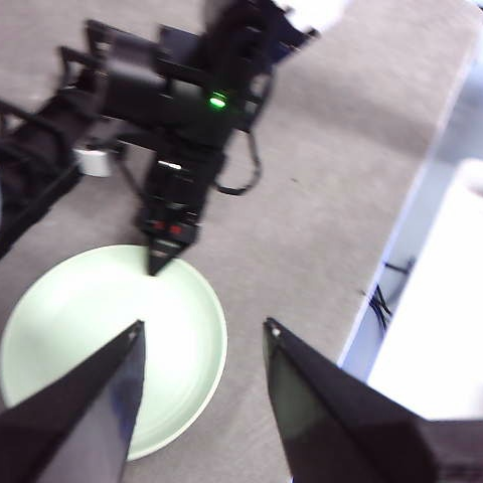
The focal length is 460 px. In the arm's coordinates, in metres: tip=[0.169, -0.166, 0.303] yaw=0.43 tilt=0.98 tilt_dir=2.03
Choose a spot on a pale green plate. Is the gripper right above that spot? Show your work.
Pale green plate: at (98, 322)
Going straight down, the gripper lands: below the picture
Gap right in the picture ≈ -0.117 m
Gap up in the picture ≈ 0.143 m
Picture right, in the arm's axes = (cos(yaw), sin(yaw)) = (cos(0.43), sin(0.43)) = (0.909, 0.417)
Picture up, in the arm's axes = (-sin(yaw), cos(yaw)) = (-0.417, 0.909)
Move = gap right × picture right + gap up × picture up = -0.117 × (0.909, 0.417) + 0.143 × (-0.417, 0.909) = (-0.166, 0.081) m
Target = tip + move = (0.169, -0.166) + (-0.166, 0.081) = (0.003, -0.085) m
Length of the move = √((-0.166)² + 0.081²) = 0.185 m
Lined up (within 0.02 m)? 0.185 ≥ 0.02, so no
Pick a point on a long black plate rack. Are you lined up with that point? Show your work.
Long black plate rack: at (37, 151)
Going straight down, the gripper lands: below the picture
Gap right in the picture ≈ -0.192 m
Gap up in the picture ≈ 0.319 m
Picture right, in the arm's axes = (cos(yaw), sin(yaw)) = (cos(0.43), sin(0.43)) = (0.909, 0.417)
Picture up, in the arm's axes = (-sin(yaw), cos(yaw)) = (-0.417, 0.909)
Move = gap right × picture right + gap up × picture up = -0.192 × (0.909, 0.417) + 0.319 × (-0.417, 0.909) = (-0.308, 0.210) m
Target = tip + move = (0.169, -0.166) + (-0.308, 0.210) = (-0.139, 0.044) m
Length of the move = √((-0.308)² + 0.210²) = 0.373 m
Lined up (within 0.02 m)? 0.373 ≥ 0.02, so no
